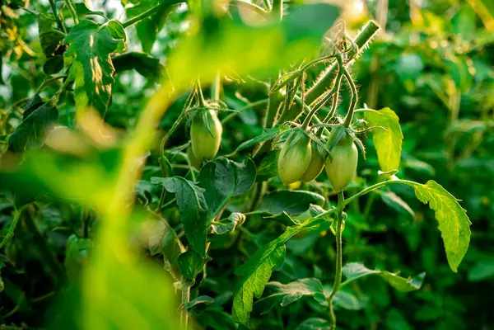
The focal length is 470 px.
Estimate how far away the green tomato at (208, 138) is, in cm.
65.8
